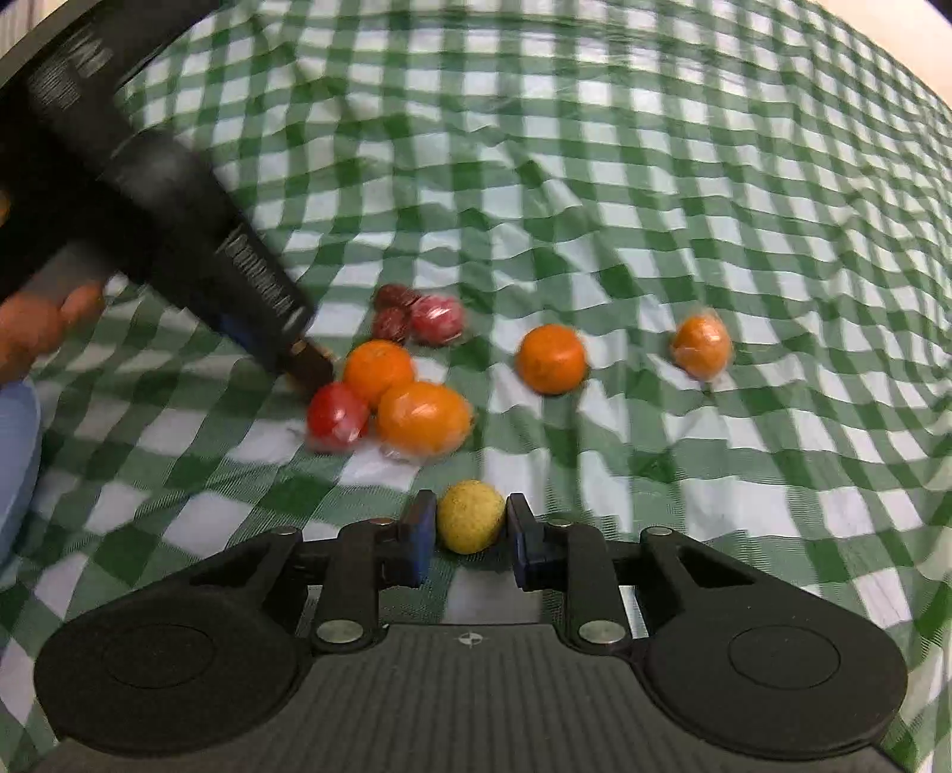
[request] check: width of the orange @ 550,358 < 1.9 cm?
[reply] no
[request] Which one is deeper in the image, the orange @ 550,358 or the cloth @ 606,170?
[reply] the cloth
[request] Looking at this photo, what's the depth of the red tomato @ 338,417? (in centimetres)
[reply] 18.3 cm
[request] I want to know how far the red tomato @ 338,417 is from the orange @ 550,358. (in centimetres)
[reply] 10.5 cm
